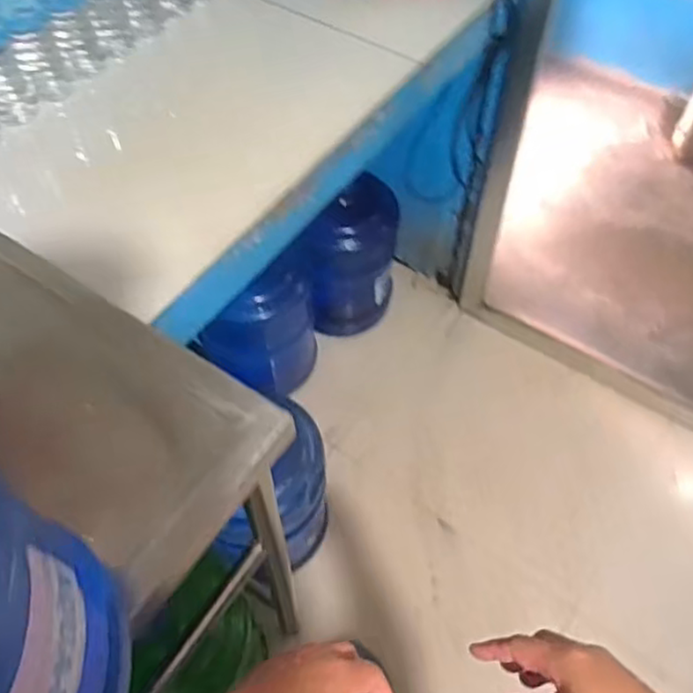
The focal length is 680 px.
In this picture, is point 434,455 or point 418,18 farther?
point 434,455

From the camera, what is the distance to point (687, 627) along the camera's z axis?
139.3 cm

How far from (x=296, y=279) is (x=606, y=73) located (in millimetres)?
1543

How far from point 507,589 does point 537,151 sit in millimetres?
1710

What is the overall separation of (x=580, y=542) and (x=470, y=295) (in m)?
0.63

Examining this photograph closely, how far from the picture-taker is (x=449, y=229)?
166.7cm

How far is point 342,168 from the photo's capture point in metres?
0.93

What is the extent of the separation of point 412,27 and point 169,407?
78.5 centimetres

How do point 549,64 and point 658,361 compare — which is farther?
point 549,64

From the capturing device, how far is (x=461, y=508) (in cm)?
148.7

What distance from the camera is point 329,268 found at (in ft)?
4.93

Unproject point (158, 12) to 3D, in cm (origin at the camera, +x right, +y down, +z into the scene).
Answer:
(-28.5, -50.7, 101.6)

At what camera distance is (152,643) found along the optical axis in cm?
87.1

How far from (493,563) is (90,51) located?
1205 mm

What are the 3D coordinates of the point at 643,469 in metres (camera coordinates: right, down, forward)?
(0.665, 0.276, 1.530)

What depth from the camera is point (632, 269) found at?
75.39 inches

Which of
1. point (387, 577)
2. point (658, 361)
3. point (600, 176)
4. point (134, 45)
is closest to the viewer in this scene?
point (134, 45)

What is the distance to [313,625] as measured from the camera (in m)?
1.38

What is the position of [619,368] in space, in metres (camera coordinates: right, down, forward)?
(0.668, 0.053, 1.662)

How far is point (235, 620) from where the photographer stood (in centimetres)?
102.1

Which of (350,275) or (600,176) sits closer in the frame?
(350,275)

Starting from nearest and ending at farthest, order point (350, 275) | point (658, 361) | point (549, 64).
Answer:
point (350, 275) < point (658, 361) < point (549, 64)

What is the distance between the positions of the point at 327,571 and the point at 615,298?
0.99 m
